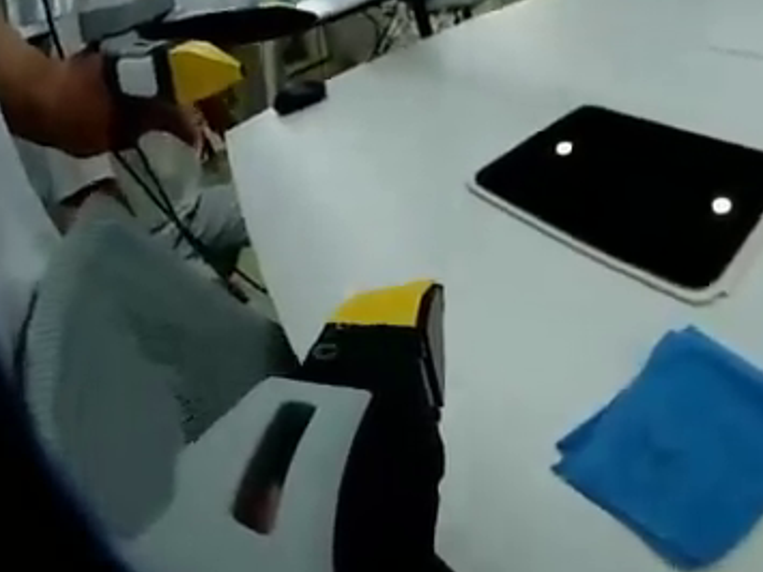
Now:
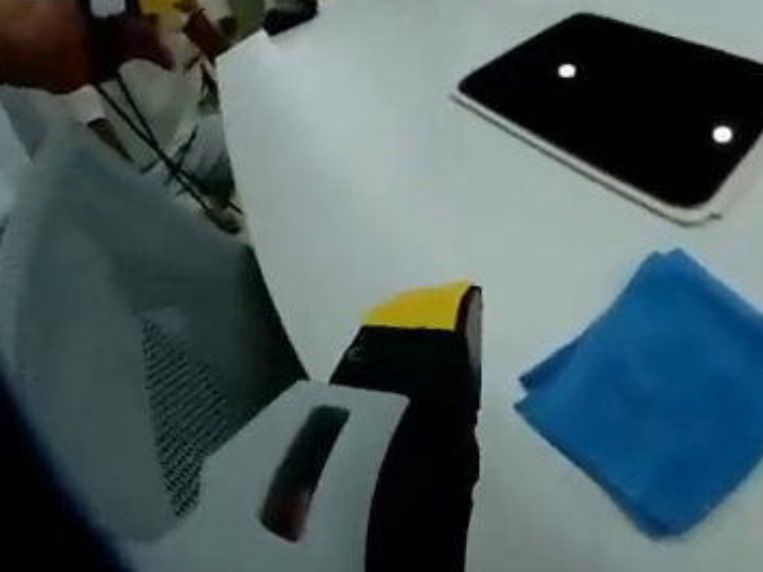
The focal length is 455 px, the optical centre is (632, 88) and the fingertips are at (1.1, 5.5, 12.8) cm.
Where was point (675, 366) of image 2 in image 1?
[694, 427]
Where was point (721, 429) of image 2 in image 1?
[738, 476]
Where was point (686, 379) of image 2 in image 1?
[705, 438]
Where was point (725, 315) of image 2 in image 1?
[739, 381]
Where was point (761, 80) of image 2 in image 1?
[760, 166]
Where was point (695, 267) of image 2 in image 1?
[707, 341]
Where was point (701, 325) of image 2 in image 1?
[717, 392]
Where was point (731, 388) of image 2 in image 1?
[746, 442]
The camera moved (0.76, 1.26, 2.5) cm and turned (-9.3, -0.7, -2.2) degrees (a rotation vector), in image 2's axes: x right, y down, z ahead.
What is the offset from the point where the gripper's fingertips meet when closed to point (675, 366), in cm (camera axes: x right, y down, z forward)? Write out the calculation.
In image 1: (694, 427)
Lens distortion: too large to triangulate
Estimated depth ≈ 16.1 cm
Right of the camera ≈ 1.7 cm
Down from the camera ≈ 11.4 cm
From the fingertips = (right, down, depth) − fingertips = (1.7, 11.4, 16.1) − (1.1, 5.5, 12.8) = (0.6, 5.9, 3.3) cm
Between the fingers? no
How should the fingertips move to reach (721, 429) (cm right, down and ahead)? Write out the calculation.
In image 1: (738, 476)
Lens distortion: too large to triangulate
Estimated depth ≈ 13.7 cm
Right of the camera ≈ 3.4 cm
Down from the camera ≈ 13.2 cm
From the fingertips = (right, down, depth) − fingertips = (3.4, 13.2, 13.7) − (1.1, 5.5, 12.8) = (2.3, 7.7, 0.9) cm
Between the fingers? no
